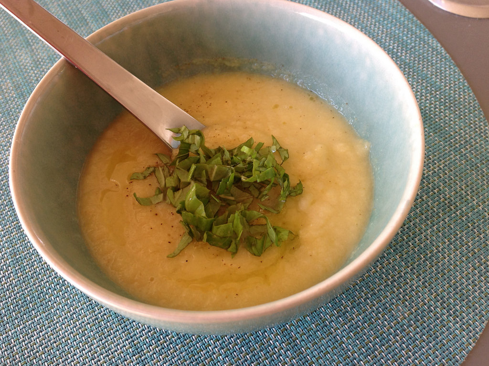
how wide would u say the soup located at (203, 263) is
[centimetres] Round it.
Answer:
11 cm
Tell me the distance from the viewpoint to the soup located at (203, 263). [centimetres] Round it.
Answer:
24 cm
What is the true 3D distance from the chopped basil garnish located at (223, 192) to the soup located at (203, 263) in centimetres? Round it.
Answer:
3 cm
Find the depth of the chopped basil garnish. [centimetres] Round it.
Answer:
24 cm
